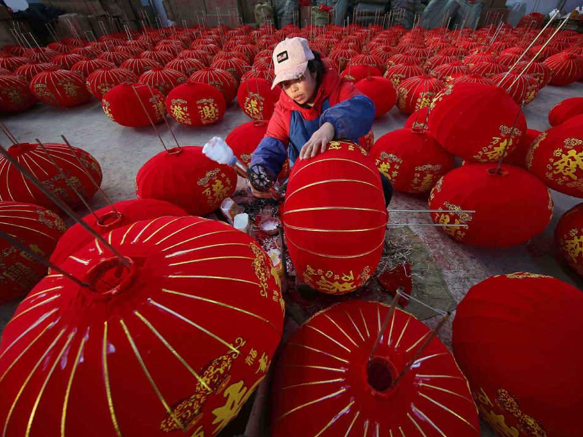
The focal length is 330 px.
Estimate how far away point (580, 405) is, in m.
0.943
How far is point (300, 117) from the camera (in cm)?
138.2
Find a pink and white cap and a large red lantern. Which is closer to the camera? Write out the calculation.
Pink and white cap: at (290, 59), depth ≈ 120.1 cm
Large red lantern: at (336, 218), depth ≈ 104.9 cm
Comparison: 104.9 < 120.1
Closer: large red lantern
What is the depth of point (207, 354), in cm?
77.3
